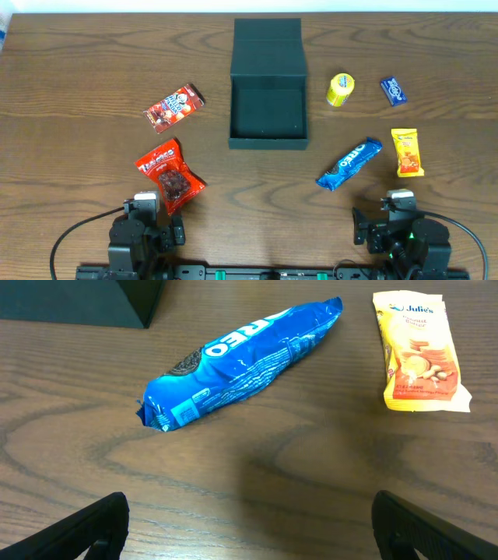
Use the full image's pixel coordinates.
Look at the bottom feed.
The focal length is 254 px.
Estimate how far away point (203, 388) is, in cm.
18.7
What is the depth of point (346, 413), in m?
0.211
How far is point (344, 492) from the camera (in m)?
0.187
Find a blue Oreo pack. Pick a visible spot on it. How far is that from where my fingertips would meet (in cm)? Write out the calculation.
Where the fingertips would meet: pixel (246, 511), depth ≈ 9.5 cm
Blue Oreo pack: pixel (237, 358), depth ≈ 19.4 cm
Ahead = object depth − fingertip depth = 19.4 − 9.5 = 9.9 cm
Right of the fingertips ≈ -0.7 cm
Down from the fingertips ≈ -8.1 cm
Distance = √(ahead² + right² + down²) = √(9.9² + (-0.7)² + (-8.1)²) = 12.8 cm
